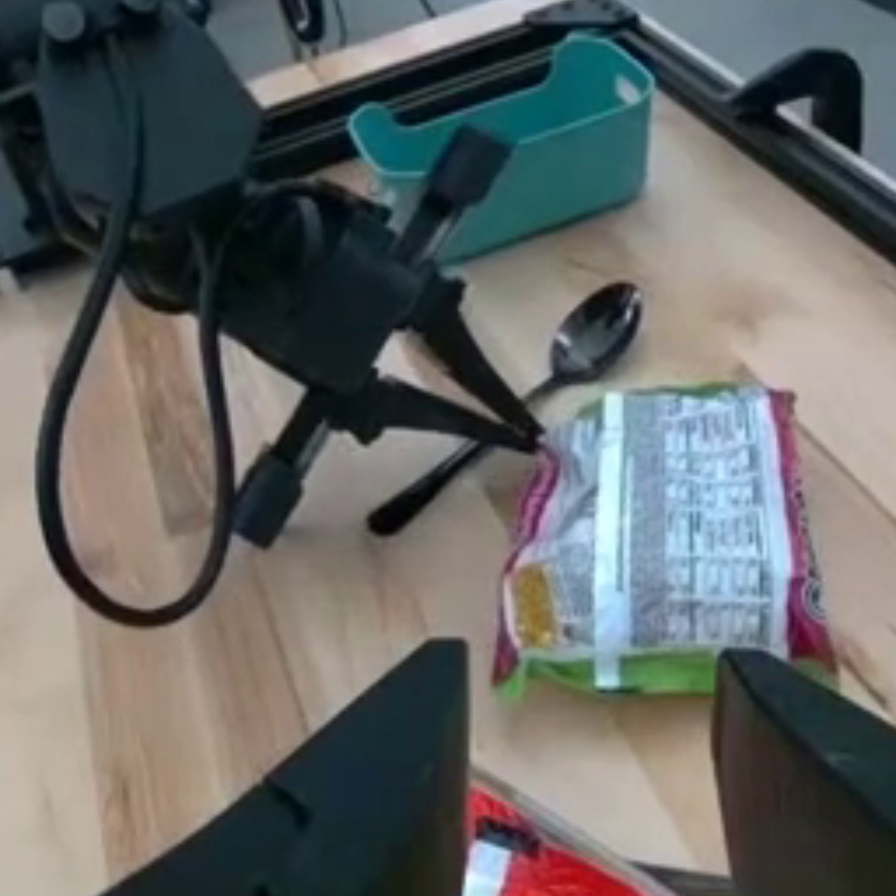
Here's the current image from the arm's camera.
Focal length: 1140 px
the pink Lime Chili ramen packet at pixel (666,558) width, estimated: 10.1 centimetres
